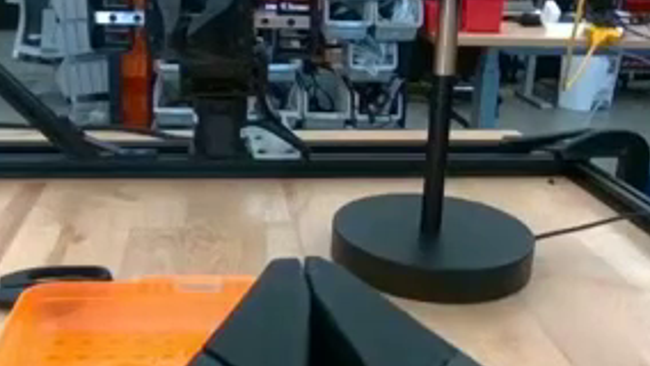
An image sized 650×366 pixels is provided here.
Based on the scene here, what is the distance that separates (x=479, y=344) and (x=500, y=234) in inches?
5.26

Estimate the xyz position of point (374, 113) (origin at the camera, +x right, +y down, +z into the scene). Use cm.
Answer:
(14.7, -22.2, 239.3)

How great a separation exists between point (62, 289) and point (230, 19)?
0.235 metres

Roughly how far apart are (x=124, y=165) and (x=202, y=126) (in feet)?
0.293

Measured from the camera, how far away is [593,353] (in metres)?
0.482

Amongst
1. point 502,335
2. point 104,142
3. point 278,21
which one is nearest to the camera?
point 502,335

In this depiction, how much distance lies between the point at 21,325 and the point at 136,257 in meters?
0.131

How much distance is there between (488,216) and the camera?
2.078ft

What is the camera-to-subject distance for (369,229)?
59.3 centimetres

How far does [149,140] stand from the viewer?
798 mm

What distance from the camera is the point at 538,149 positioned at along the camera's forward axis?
0.845m

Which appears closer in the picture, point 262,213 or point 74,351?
point 74,351

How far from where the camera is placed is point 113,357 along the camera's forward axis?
43.2 cm

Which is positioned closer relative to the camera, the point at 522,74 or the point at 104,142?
the point at 104,142

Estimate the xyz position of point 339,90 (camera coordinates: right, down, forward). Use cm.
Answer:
(3.9, -29.7, 239.9)

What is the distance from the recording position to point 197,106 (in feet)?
2.429

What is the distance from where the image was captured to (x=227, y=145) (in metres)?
0.760

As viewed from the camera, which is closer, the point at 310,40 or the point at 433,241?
the point at 433,241

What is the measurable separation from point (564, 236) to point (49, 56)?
2509 mm

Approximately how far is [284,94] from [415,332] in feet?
7.701

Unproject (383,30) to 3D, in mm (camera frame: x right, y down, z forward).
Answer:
(167, -457, 2257)

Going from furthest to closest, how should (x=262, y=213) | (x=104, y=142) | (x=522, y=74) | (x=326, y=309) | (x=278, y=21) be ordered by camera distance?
1. (x=522, y=74)
2. (x=278, y=21)
3. (x=104, y=142)
4. (x=262, y=213)
5. (x=326, y=309)

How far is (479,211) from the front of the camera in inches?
25.10
